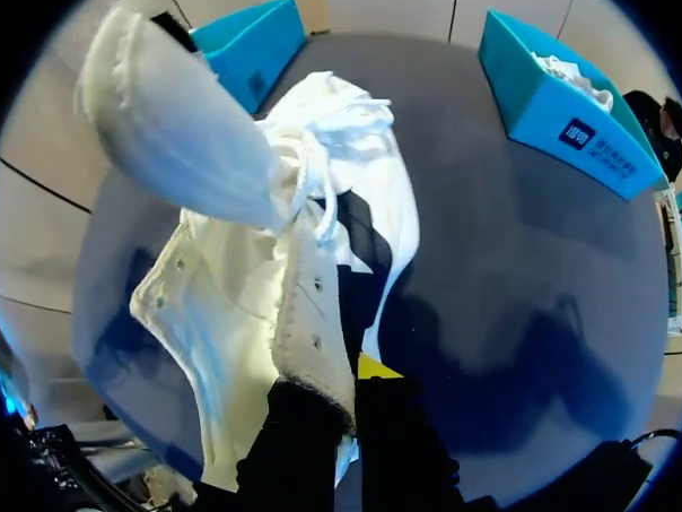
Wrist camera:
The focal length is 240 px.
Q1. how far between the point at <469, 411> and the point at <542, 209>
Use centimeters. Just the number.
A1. 27.4

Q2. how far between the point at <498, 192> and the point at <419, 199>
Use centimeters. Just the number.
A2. 11.1

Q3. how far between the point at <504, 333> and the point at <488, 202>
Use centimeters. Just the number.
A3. 15.7

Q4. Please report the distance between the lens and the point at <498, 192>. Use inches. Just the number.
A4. 9.7

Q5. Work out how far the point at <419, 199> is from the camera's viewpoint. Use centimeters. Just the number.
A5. 25.9

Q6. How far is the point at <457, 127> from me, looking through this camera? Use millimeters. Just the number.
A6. 278

